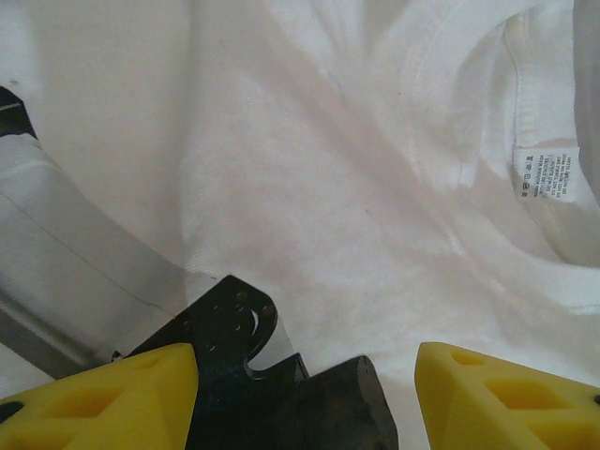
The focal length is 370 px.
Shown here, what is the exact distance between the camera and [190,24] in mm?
141

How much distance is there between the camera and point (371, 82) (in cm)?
17.2

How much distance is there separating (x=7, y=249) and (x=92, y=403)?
0.064 m

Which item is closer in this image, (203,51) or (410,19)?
(203,51)

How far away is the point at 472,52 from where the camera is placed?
202 mm

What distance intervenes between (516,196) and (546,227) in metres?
0.030

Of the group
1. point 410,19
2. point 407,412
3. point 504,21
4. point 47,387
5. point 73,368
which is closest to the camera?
point 47,387

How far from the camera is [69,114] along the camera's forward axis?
0.397 feet

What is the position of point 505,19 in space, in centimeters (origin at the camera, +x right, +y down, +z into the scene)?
(12.2, -12.2, 21.6)

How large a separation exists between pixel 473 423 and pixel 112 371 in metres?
0.071

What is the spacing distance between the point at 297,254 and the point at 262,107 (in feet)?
0.202

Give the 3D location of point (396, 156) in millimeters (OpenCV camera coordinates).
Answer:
(45, -32, 173)

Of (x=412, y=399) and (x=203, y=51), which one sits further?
(x=412, y=399)

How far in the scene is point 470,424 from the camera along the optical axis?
6.6 centimetres

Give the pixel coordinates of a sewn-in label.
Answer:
(544, 174)

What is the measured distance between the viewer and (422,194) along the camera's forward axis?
178 millimetres

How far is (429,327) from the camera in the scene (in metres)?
0.172

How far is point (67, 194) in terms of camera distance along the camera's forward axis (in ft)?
0.386
